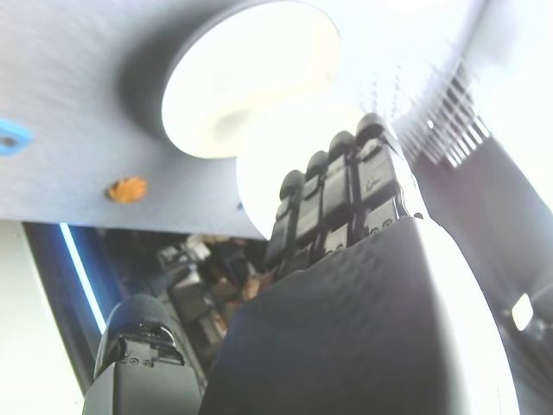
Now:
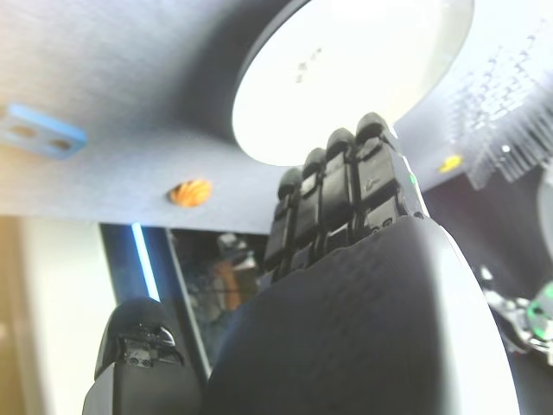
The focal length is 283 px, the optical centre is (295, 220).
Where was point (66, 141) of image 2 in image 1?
[13, 138]
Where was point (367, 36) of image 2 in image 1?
[268, 53]
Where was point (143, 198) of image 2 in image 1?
[83, 195]
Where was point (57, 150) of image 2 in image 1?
[3, 147]
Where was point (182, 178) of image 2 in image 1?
[120, 175]
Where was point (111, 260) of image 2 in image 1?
[46, 273]
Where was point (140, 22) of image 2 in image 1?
[81, 41]
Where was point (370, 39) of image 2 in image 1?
[270, 55]
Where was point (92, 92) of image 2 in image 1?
[39, 96]
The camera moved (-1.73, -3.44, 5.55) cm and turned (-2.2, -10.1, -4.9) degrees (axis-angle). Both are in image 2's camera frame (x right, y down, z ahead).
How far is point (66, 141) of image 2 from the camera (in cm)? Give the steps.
Match in image 1: (13, 138)
Lens distortion: too large to triangulate
Estimated depth ≈ 17.5 cm
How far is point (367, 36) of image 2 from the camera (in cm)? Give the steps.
Match in image 1: (268, 53)
Lens distortion: small
With the camera's turn undone = (268, 53) rotated by (2.2, 10.1, 4.9) degrees = (333, 38)
Parallax in x = 333 - 367 = -34 px
Pixels from centre = 333 - 295 = 38 px
Depth = (focal length * move right - pixels from centre * move ahead) / parallax = (283 * (-1.73) - 38 * 5.55) / (-34) = (-489.59 - 210.9) / (-34) = -700.49 / (-34) = 20.6 cm
